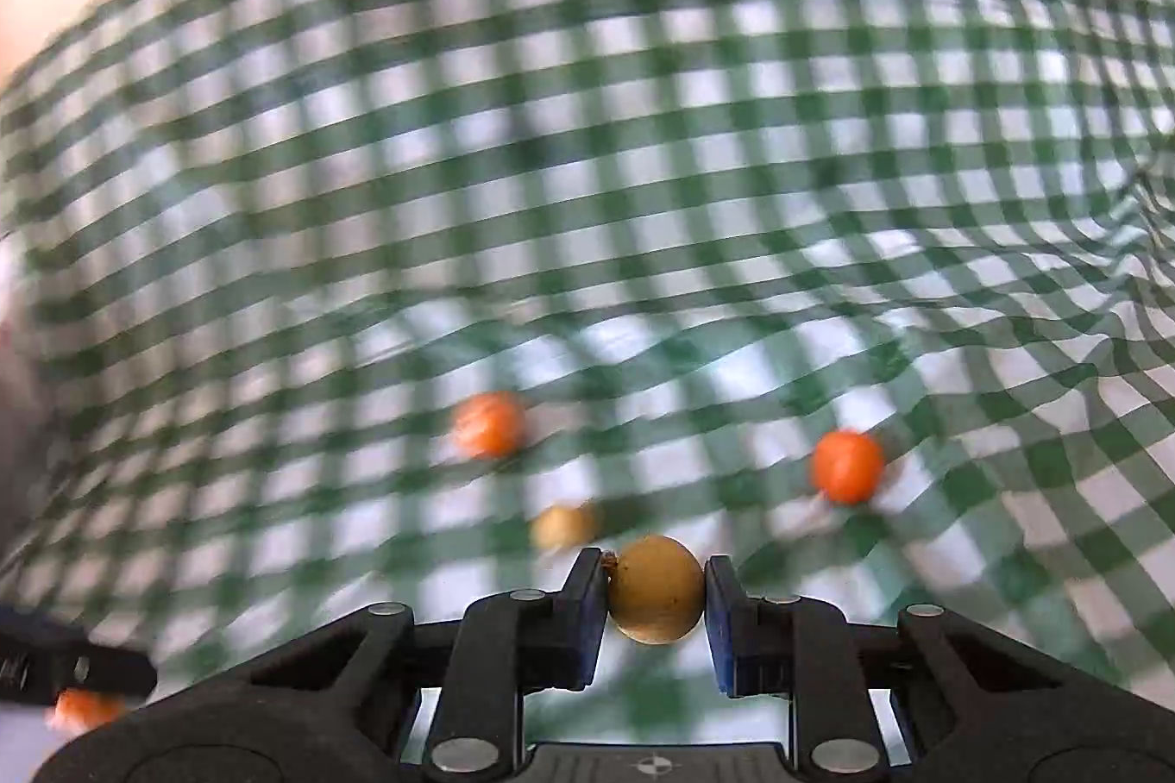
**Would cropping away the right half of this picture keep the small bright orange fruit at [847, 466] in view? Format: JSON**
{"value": "no"}

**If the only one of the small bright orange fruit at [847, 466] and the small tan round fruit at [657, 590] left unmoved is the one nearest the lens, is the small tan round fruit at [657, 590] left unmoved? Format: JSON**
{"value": "yes"}

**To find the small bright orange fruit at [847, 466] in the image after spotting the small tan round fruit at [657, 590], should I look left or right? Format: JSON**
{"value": "right"}

